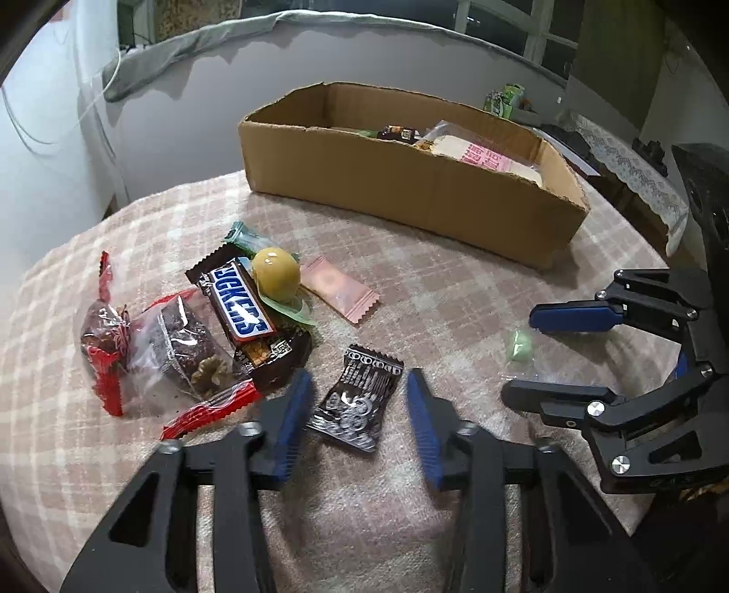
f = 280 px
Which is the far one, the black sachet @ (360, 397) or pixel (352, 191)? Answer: pixel (352, 191)
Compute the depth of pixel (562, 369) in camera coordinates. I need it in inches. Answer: 5.2 inches
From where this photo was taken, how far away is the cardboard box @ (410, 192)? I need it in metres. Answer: 0.166 metres
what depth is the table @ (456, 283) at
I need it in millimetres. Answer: 166 millimetres
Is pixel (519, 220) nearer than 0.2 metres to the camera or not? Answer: yes
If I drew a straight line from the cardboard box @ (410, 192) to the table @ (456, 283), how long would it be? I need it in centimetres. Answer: 6.4 centimetres
